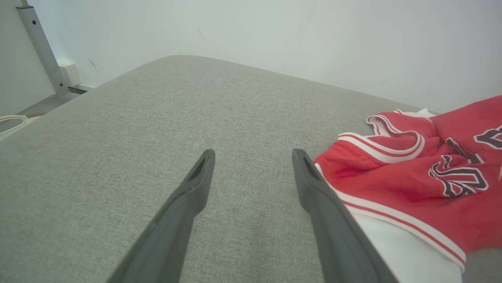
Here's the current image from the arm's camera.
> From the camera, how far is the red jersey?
About 18.7 centimetres
